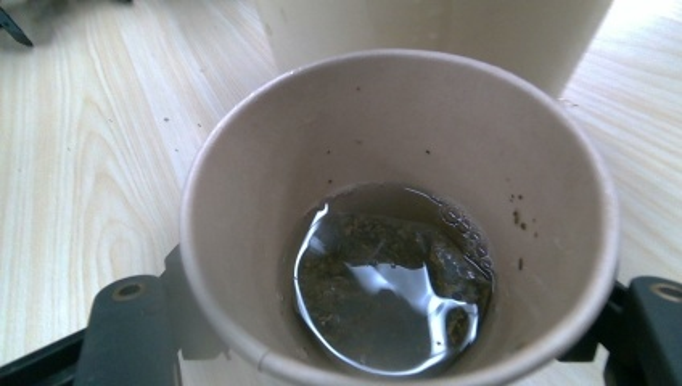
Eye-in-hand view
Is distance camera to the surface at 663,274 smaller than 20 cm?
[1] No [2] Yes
[2] Yes
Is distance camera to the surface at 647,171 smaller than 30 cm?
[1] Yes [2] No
[1] Yes
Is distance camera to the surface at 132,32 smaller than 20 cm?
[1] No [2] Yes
[1] No
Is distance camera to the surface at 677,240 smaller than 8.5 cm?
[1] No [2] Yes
[1] No
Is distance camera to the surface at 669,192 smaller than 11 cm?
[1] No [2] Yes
[1] No
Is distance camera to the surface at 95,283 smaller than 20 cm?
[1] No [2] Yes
[2] Yes
